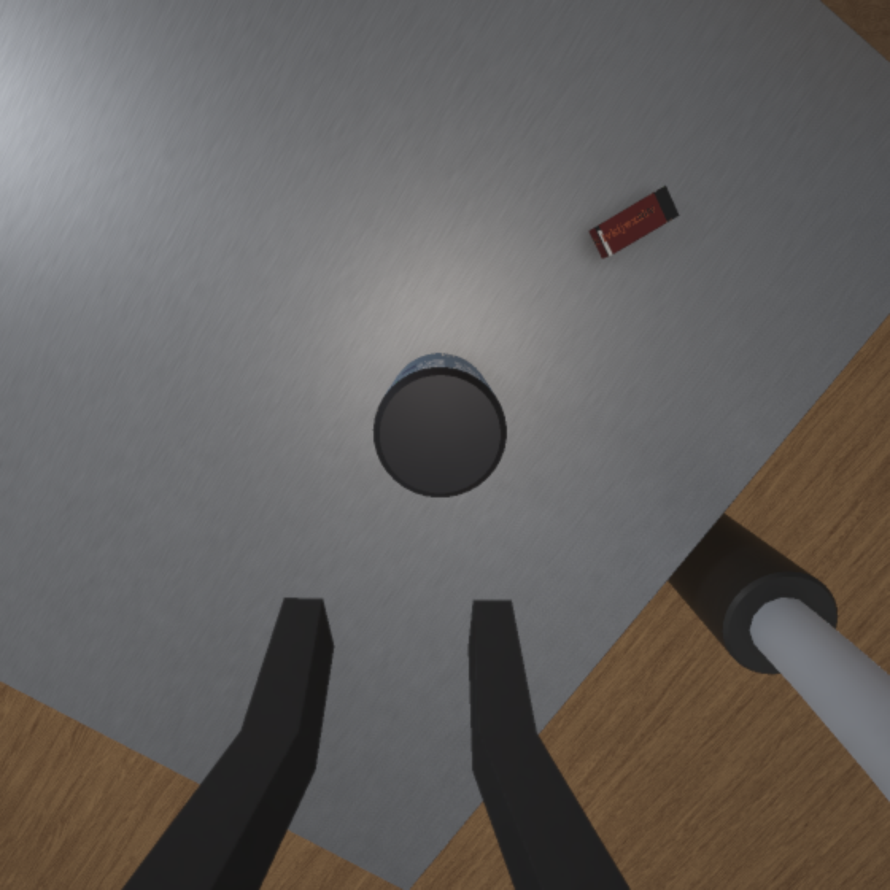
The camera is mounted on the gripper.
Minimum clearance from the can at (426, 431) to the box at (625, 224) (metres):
0.115 m
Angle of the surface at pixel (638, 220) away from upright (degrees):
90°
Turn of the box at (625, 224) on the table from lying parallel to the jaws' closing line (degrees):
31°
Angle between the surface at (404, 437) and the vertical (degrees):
90°
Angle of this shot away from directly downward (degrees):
13°
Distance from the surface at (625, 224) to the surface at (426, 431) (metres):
0.197 m
